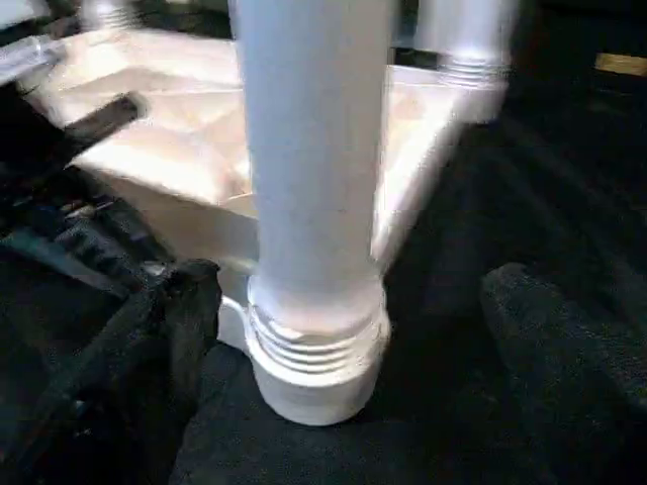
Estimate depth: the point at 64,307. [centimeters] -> 21.8 centimeters
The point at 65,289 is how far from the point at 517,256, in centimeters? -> 27.2 centimeters
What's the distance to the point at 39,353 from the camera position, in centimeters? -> 19.4 centimeters
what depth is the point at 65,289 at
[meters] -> 0.229 meters
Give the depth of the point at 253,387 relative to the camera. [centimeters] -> 17.9 centimeters
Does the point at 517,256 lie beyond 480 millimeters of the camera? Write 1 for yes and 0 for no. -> 0
